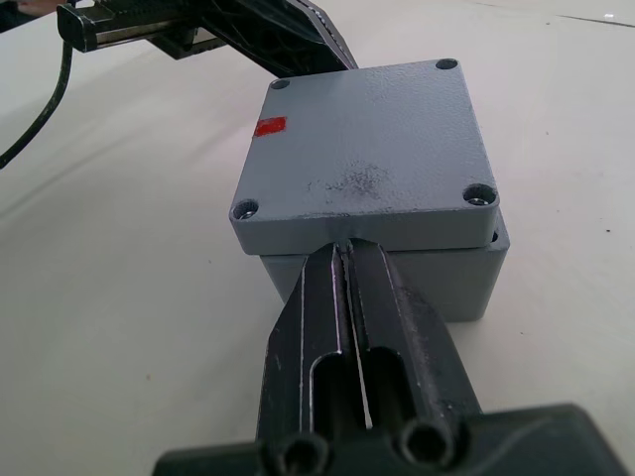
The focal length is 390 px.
Depth check: which is nearer the camera, the spot at pixel x=29, y=184 or the box at pixel x=437, y=273?
box at pixel x=437, y=273
Find the distance between the spot at pixel x=29, y=184 and the box at pixel x=437, y=273. Answer in cm. Roughly is fine.
22
From where this photo was taken, how far away is the spot at pixel x=201, y=26? Answer in cm. Roughly is fine.
14
Camera distance of the spot at pixel x=276, y=252? Answer in cm. Roughly is fine.
11
depth check: the spot at pixel x=180, y=152 beyond the spot at pixel x=419, y=155? (yes/no)
Yes
i need the depth for the spot at pixel x=477, y=224
Answer in cm. Roughly is fine.
9
Find the depth of the spot at pixel x=609, y=190. Answer in cm. Roughly is fine.
16
Work out how far the spot at pixel x=201, y=26 is from the spot at pixel x=419, y=155. Answer in cm. Roughly is fine.
10
